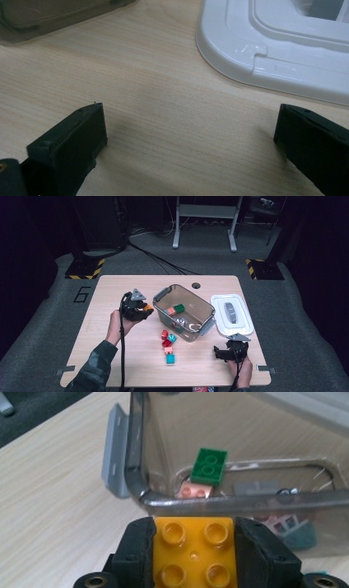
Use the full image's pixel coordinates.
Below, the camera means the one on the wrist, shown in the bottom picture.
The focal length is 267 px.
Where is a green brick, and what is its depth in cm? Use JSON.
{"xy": [209, 465], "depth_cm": 29.2}
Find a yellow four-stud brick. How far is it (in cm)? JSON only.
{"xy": [194, 559], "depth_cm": 10.6}
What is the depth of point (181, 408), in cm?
38.4
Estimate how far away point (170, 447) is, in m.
0.344
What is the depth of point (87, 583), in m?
0.071
